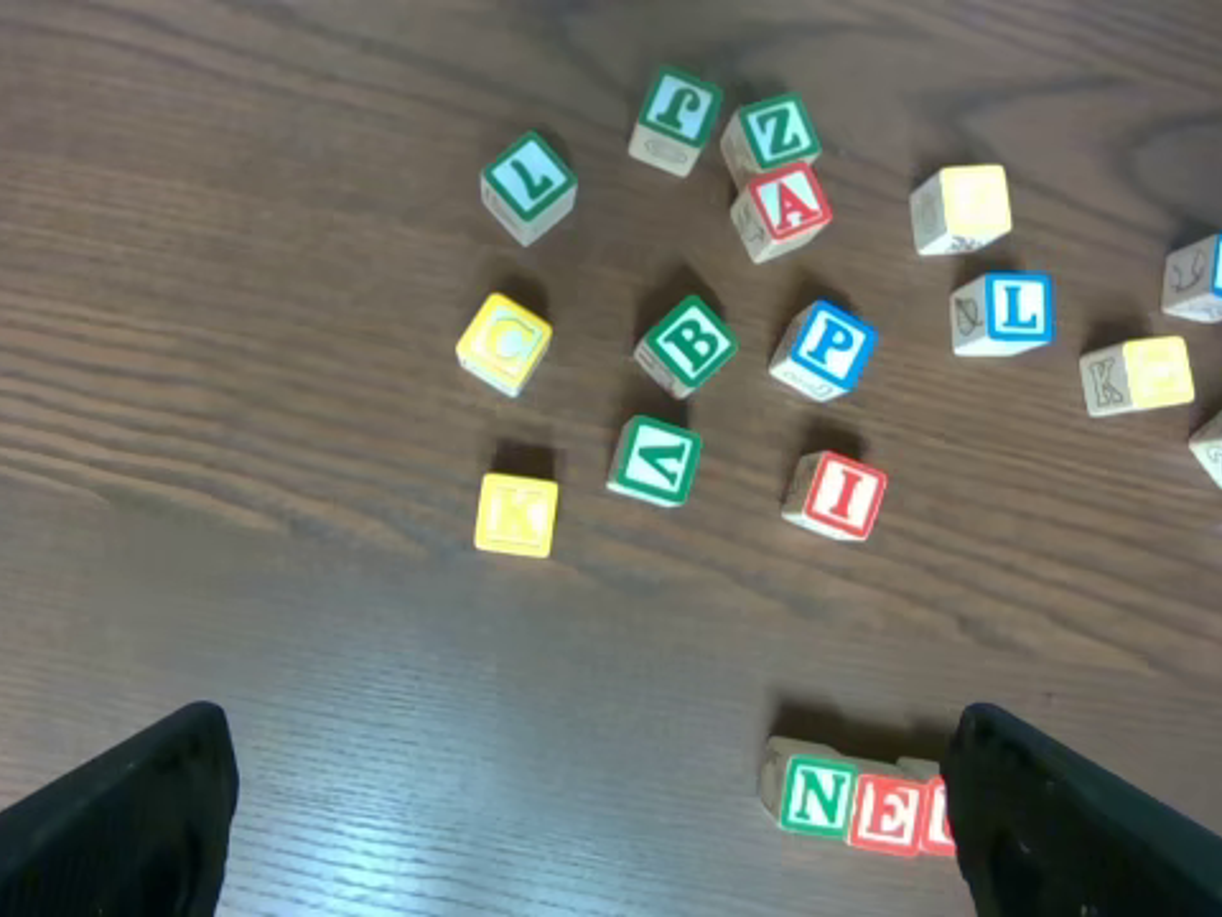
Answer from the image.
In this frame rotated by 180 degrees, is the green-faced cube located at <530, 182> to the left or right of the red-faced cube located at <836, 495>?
right
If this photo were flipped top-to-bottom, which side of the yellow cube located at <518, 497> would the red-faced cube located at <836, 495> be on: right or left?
right
